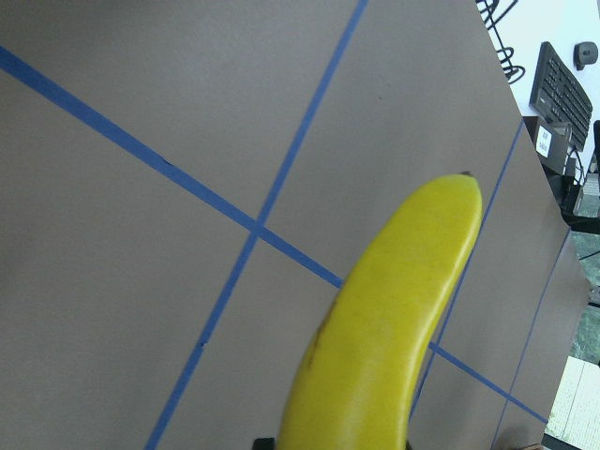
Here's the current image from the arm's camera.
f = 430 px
Operator: Along the viewing direction, how far away is the spot at pixel column 400, row 45?
Robot: roughly 45.7 cm
Operator: Is distance camera to the spot at pixel column 180, row 427 smaller than 20 cm?
Robot: no
Operator: The spot at pixel column 85, row 340 further away than the spot at pixel column 261, row 165?
Robot: no
Operator: Is the spot at pixel column 459, row 282 or is the spot at pixel column 170, row 435 the farther one from the camera?
Robot: the spot at pixel column 459, row 282
